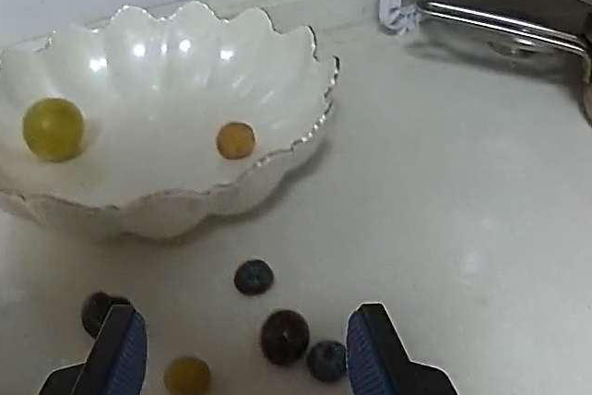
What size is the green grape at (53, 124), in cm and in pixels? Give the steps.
True span ≈ 4.8 cm
Edge pixels: (53, 98), (53, 161)
Span in the image = 161 - 98 = 63 px
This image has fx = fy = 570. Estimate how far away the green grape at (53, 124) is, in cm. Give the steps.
Depth = focal length × true span / span in the image = 570 × 4.8 / 63 = 43.4 cm
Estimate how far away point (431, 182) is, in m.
0.396
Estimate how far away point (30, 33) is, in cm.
49.7
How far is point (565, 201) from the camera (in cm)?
36.8
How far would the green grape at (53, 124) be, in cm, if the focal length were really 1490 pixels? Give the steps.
Depth = focal length × true span / span in the image = 1490 × 4.8 / 63 = 113.5 cm
